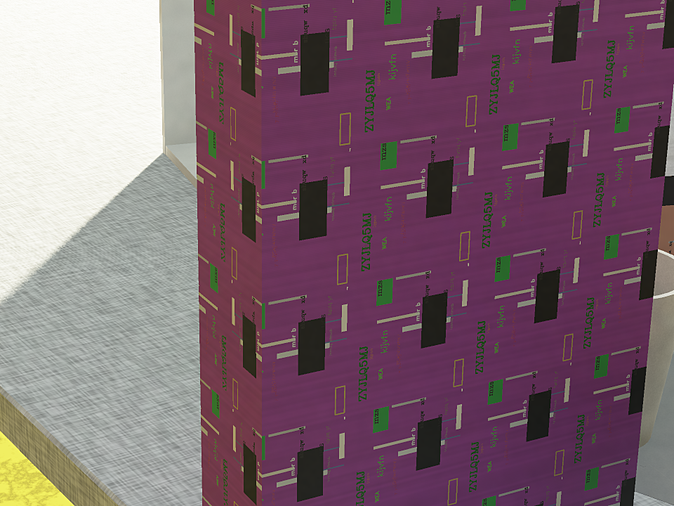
camera to point 28,123 distance pls
[centimetres] Answer in a sentence. -> The camera sees point 28,123 at a depth of 135.2 centimetres.
Which one is more distant from the lens: point 170,3 or point 371,114? Answer in a sentence. -> Of the two, point 170,3 and point 371,114, the farther is point 170,3.
From point 170,3, how far is point 28,123? [centimetres] Answer in a sentence. -> A string stretched from point 170,3 to point 28,123 would measure 20.1 centimetres.
Work out whether point 19,343 or point 398,466 is the more distant one. Answer in a sentence. -> Between point 19,343 and point 398,466, the more distant from the lens is point 19,343.
